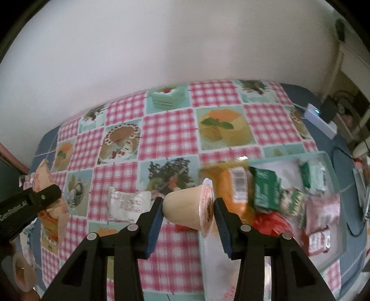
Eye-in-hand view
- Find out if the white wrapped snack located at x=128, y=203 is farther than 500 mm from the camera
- No.
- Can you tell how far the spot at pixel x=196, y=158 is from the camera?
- About 268 mm.
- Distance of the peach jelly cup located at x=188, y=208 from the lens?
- About 93 mm.
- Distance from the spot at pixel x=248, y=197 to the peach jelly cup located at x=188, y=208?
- About 134 mm.
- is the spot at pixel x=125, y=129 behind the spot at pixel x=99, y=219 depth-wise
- Yes.
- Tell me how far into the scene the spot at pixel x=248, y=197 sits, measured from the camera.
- About 191 mm.
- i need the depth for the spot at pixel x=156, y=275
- About 176 mm.
